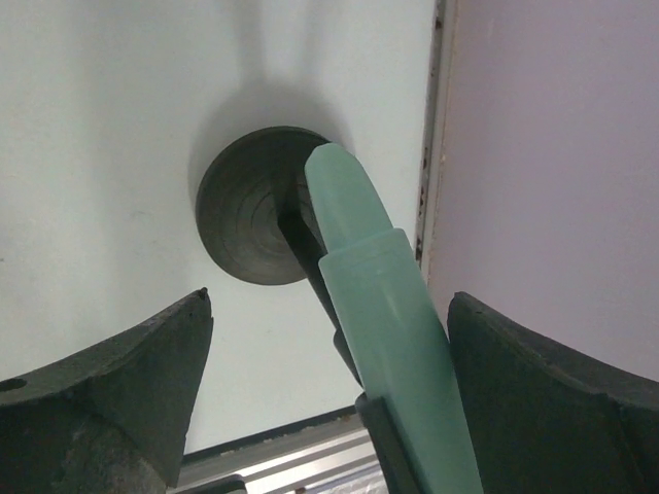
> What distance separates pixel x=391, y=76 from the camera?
31.2cm.
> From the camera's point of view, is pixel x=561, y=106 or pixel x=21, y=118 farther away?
Pixel x=561, y=106.
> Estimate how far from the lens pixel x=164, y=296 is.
30.5cm.
